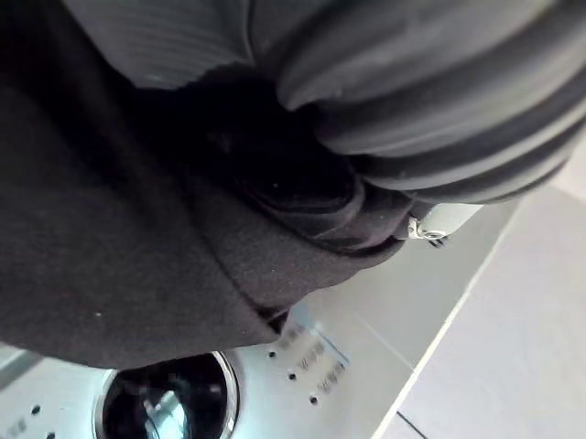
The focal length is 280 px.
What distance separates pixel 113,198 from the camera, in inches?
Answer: around 2 in
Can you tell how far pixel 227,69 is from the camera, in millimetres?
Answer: around 54 mm
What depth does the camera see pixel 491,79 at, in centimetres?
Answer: around 4 cm
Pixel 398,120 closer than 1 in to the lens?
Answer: nope
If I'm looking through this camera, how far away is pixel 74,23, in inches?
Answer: around 2 in
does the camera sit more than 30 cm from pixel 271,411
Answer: nope
